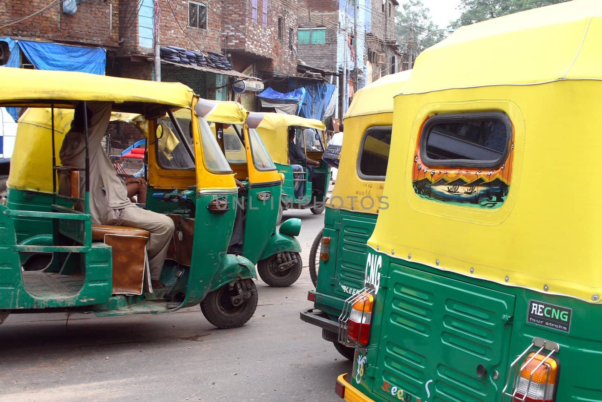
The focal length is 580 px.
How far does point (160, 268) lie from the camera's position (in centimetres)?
550

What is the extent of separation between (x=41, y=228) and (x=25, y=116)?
123cm

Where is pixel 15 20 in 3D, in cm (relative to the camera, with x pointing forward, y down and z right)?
(1507, -470, -746)

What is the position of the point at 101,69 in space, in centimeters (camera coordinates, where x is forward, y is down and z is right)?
(1681, -383, -583)

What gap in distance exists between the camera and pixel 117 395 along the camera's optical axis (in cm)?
420

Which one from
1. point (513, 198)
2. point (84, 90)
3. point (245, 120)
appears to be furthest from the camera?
point (245, 120)

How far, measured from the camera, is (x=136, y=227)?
17.5 feet

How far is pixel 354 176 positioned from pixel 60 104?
297 cm

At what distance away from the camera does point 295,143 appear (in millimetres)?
14383

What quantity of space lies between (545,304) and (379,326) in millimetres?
1094

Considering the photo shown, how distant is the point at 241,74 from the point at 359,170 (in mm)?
17684

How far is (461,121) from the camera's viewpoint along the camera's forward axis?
114 inches

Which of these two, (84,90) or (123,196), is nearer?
(84,90)

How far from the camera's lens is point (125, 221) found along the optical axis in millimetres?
5297

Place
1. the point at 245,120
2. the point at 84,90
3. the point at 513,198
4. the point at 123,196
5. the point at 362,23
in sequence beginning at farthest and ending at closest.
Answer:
the point at 362,23 → the point at 245,120 → the point at 123,196 → the point at 84,90 → the point at 513,198

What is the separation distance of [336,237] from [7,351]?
299cm

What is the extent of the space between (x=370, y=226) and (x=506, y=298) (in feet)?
7.12

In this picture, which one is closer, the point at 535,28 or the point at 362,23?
the point at 535,28

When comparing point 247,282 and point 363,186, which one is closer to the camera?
point 363,186

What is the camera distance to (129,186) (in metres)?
7.18

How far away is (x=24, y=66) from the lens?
50.4 feet

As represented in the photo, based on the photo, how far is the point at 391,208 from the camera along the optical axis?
3275 mm

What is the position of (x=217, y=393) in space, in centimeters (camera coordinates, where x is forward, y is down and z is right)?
(433, 144, -63)
